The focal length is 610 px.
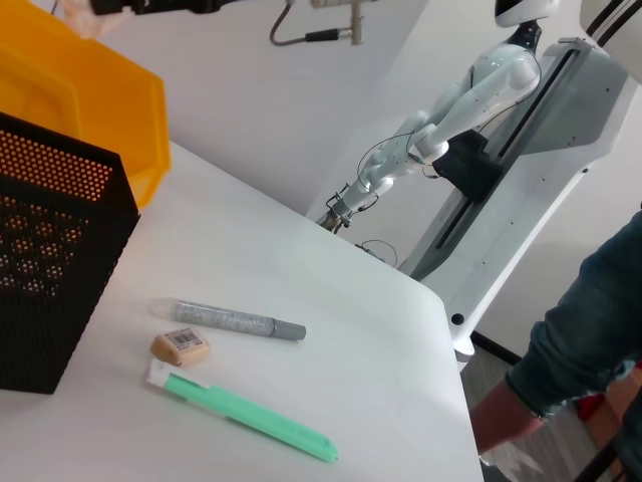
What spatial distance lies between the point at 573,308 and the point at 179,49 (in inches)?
41.16

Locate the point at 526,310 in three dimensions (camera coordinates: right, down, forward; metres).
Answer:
(0.995, 0.316, 2.891)

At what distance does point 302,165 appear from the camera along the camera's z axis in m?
0.806

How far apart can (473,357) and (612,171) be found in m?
1.021

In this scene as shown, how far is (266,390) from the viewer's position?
40.8 centimetres

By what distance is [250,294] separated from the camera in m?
0.514

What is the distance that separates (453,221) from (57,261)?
191.7cm

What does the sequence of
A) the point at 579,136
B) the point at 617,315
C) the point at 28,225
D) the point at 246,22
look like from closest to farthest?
the point at 28,225, the point at 246,22, the point at 617,315, the point at 579,136

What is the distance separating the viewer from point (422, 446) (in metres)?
0.450

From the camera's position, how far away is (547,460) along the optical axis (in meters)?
2.382

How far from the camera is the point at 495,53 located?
1957mm

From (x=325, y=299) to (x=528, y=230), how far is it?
1540mm

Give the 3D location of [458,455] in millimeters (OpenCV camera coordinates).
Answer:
(109, 160, 466)

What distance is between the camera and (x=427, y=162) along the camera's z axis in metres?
1.888

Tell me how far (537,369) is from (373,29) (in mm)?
960

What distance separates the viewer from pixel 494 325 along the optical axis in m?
2.936

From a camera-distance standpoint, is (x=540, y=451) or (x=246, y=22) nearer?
(x=246, y=22)

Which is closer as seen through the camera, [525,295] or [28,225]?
[28,225]

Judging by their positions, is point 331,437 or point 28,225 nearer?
point 28,225

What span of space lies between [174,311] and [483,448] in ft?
4.531

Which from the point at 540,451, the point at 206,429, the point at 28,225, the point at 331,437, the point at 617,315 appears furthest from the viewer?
the point at 540,451

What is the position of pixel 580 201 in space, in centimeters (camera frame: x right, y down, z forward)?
(115.8, -18.5, 268.7)

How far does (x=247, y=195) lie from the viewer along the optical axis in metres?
0.733
